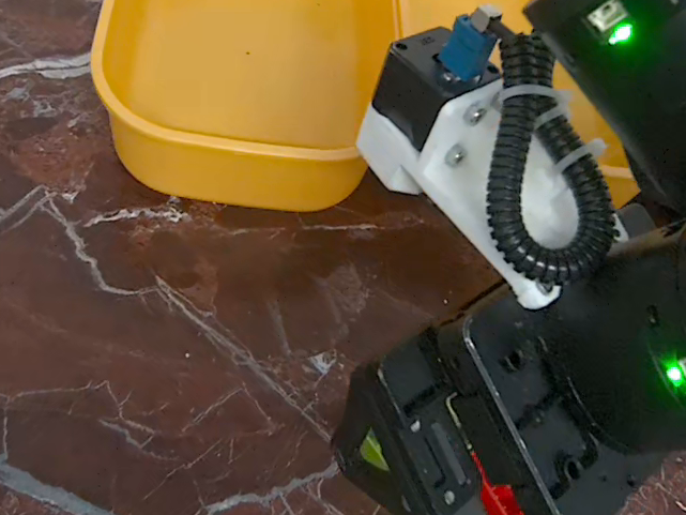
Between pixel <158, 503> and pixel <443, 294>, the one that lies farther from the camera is pixel <443, 294>.
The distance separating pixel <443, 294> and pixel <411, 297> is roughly 1.9 cm.
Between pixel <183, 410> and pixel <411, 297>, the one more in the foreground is pixel <183, 410>.
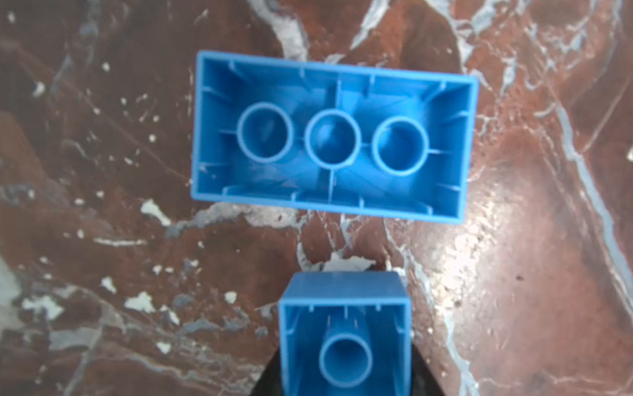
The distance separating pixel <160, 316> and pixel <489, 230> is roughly 10.8 cm.
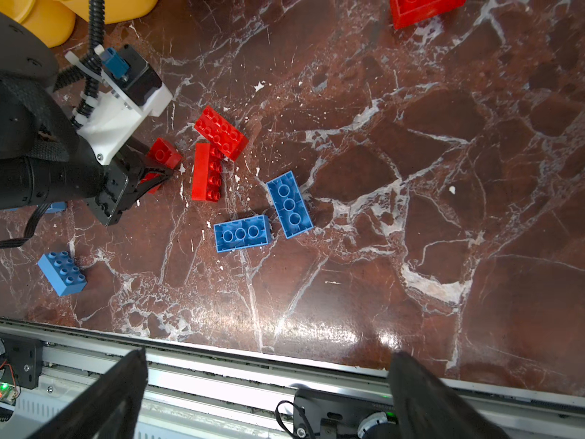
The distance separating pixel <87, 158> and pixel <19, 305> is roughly 37.2 cm.
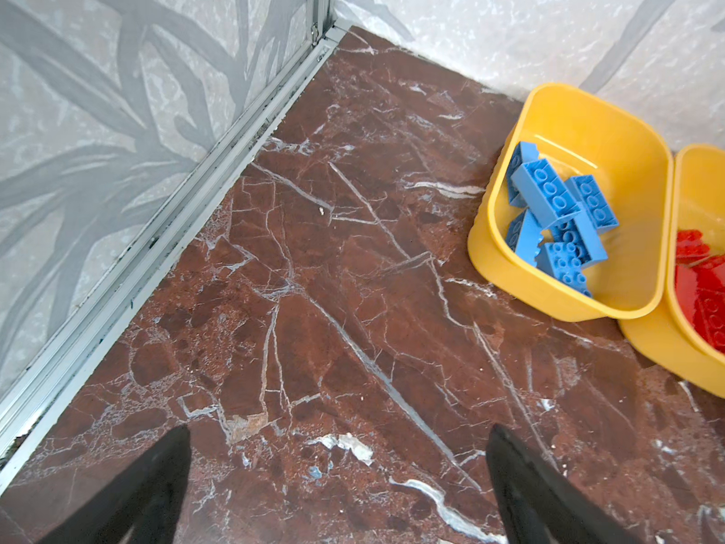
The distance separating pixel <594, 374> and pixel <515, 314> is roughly 8.9 cm.
